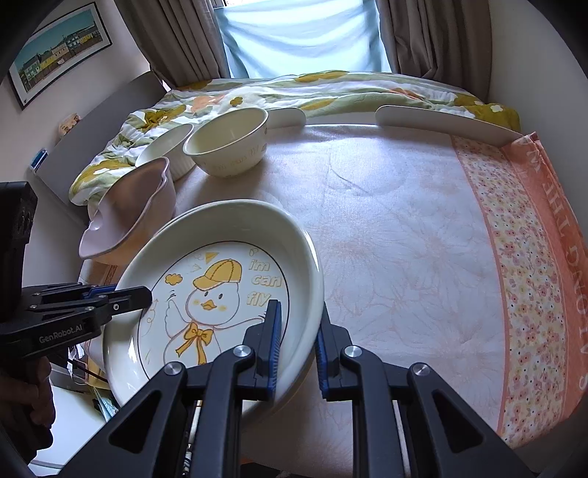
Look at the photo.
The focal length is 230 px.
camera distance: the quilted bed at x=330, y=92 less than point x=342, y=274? No.
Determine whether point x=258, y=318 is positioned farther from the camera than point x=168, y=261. No.
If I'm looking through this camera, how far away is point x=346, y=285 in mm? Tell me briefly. 175 mm.
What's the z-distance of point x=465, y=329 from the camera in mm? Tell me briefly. About 131 mm from the camera.
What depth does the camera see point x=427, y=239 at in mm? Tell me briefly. Depth: 179 mm.
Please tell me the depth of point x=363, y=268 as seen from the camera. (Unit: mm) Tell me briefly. Estimated at 179 mm.
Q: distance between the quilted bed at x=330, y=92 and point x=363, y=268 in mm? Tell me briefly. Close to 905 mm.
